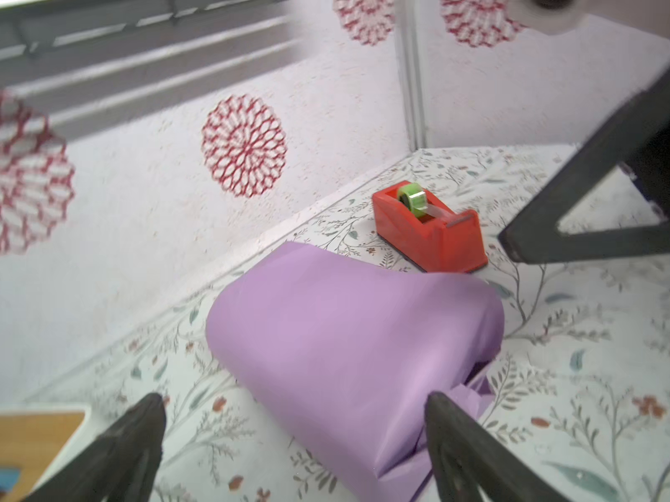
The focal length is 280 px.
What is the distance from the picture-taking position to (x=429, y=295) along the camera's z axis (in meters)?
0.21

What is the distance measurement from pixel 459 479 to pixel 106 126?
49.7 centimetres

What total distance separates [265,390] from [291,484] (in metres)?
0.06

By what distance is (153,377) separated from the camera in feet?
1.03

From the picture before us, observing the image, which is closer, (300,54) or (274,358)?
(274,358)

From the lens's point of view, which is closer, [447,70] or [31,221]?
[31,221]

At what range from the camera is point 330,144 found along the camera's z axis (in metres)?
0.61

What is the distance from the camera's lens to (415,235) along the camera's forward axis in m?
0.35

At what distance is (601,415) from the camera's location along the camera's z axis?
19.7 cm

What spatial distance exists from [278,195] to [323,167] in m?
0.12

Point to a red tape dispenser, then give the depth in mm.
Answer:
(428, 225), 336 mm

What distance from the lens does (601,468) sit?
0.18m

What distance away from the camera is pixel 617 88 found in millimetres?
521

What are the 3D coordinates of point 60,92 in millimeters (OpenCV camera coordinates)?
(-349, -191, 317)

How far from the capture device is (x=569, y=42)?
0.53 m

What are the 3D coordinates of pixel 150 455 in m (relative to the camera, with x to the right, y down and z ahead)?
(-0.056, 0.058, 0.080)

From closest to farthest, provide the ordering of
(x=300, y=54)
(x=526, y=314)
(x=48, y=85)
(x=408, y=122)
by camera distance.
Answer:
(x=526, y=314) < (x=48, y=85) < (x=300, y=54) < (x=408, y=122)

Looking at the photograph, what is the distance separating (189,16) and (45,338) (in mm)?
494
